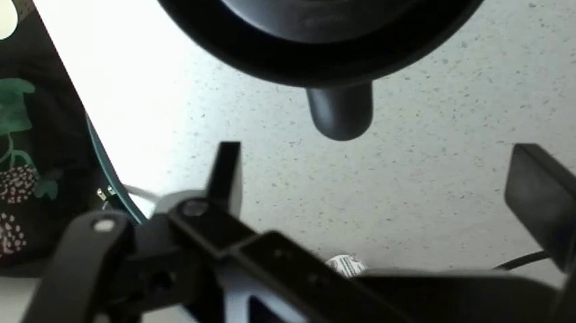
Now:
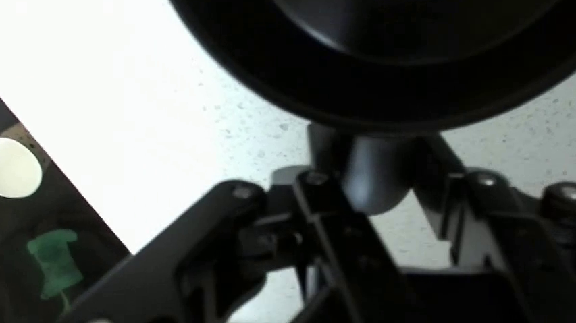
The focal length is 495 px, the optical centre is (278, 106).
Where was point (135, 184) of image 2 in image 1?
[107, 61]
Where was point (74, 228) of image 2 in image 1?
[33, 82]
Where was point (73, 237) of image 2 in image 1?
[31, 89]
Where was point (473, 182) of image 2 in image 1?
on the gripper
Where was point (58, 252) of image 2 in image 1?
[13, 98]
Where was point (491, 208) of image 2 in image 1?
on the gripper
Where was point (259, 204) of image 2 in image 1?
on the gripper
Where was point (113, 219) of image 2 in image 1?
[80, 84]
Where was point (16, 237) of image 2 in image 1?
out of view
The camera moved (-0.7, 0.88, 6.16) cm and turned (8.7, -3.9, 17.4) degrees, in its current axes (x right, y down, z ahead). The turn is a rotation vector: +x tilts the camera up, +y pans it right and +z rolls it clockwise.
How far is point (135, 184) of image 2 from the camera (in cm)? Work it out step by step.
Same point in image 1: (107, 61)
Lens distortion: small
Without the rotation = (107, 61) rotated by (-8.7, 3.9, -17.4) degrees = (148, 183)
Shift in x = 148 - 135 = 13 px
Pixels from centre = 148 - 278 = -130 px
Depth = (focal length * move right - pixels from centre * move ahead) / shift = (495 * (-0.7) - (-130) * 6.16) / 13 = (-346.5 - (-800.8)) / 13 = 454.3 / 13 = 34.9 cm
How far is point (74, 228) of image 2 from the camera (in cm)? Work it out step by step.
Same point in image 1: (33, 82)
Lens distortion: small
Without the rotation = (33, 82) rotated by (-8.7, 3.9, -17.4) degrees = (85, 224)
Shift in x = 85 - 74 = 11 px
Pixels from centre = 85 - 278 = -193 px
Depth = (focal length * move right - pixels from centre * move ahead) / shift = (495 * (-0.7) - (-193) * 6.16) / 11 = (-346.5 - (-1188.88)) / 11 = 842.38 / 11 = 76.6 cm
